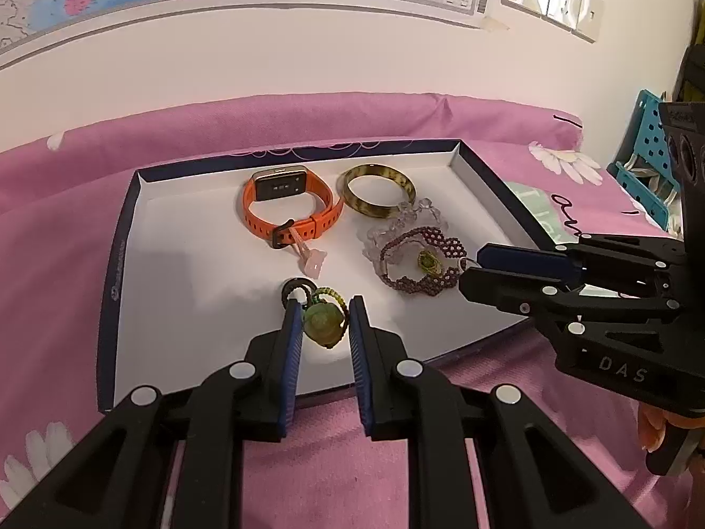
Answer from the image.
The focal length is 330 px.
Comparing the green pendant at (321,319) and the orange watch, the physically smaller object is the green pendant.
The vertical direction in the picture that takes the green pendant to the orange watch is up.
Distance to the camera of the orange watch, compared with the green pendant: farther.
